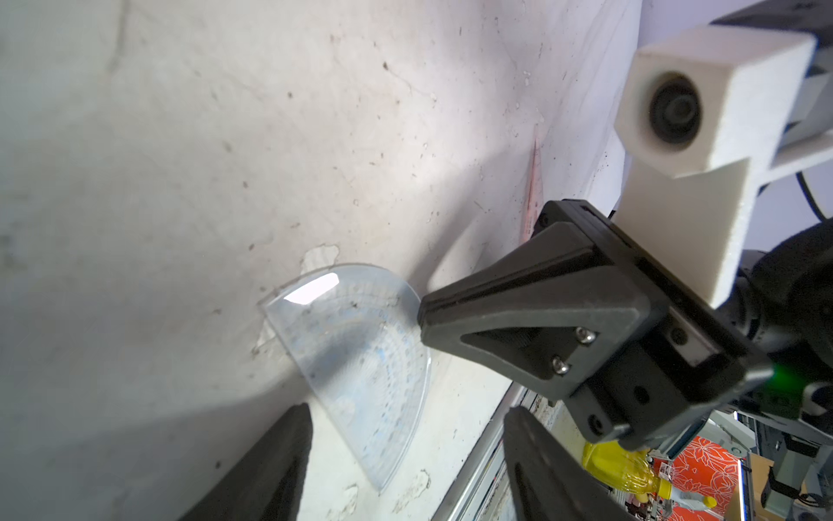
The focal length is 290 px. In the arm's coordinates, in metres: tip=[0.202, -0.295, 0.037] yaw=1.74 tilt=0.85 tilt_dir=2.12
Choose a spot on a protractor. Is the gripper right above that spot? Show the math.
Protractor: at (356, 361)
Where the gripper would land: (361, 387)
Error right in the image ≈ -0.002 m
Error up in the image ≈ 0.012 m
Image right, in the arm's axes = (cos(yaw), sin(yaw)) = (cos(1.74), sin(1.74)) = (-0.168, 0.986)
Image up, in the arm's axes = (-sin(yaw), cos(yaw)) = (-0.986, -0.168)
Move = error right * image right + error up * image up = -0.002 * (-0.168, 0.986) + 0.012 * (-0.986, -0.168) = (-0.011, -0.004) m
Goal = tip + move = (0.202, -0.295) + (-0.011, -0.004) = (0.191, -0.299) m
Length of the move = sqrt((-0.011)^2 + (-0.004)^2) = 0.012 m
Lined up (within 0.02 m)? 0.012 < 0.02, so yes
